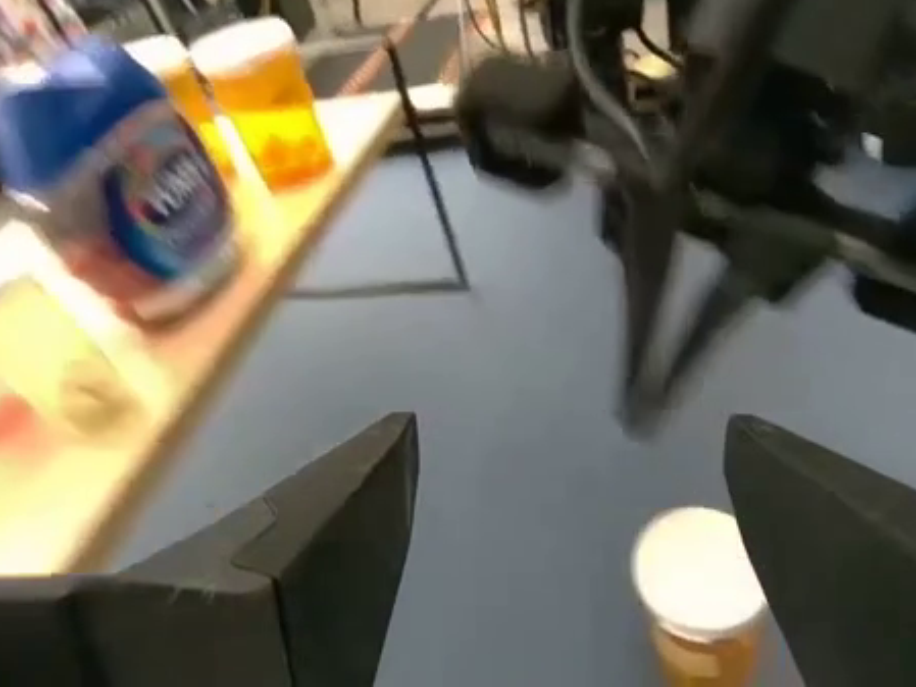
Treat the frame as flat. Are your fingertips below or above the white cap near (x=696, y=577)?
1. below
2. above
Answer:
2
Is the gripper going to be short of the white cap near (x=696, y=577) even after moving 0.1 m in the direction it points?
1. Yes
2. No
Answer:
2
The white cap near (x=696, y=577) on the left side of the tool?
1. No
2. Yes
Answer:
1
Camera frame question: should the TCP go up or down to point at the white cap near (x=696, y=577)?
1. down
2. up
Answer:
1
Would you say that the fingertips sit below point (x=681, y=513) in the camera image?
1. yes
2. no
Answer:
2
